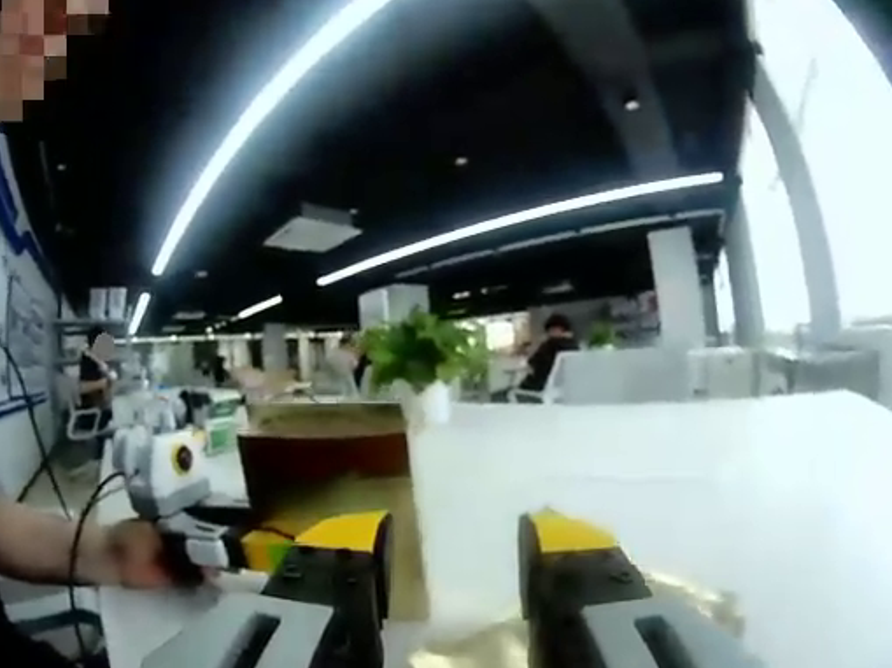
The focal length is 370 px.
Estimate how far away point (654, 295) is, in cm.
476.7
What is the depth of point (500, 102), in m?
2.420
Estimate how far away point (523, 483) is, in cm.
51.5
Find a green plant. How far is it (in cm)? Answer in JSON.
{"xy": [423, 348], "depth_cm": 97.0}
